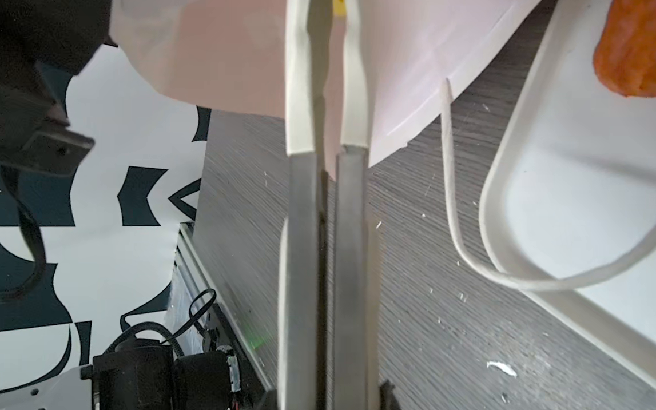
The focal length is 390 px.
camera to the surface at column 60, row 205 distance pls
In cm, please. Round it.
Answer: 58 cm
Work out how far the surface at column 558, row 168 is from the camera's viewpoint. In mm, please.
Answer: 174 mm
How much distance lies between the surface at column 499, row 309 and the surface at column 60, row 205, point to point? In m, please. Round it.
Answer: 0.62 m
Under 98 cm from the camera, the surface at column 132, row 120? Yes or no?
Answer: yes
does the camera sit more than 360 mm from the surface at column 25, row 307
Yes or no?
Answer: yes
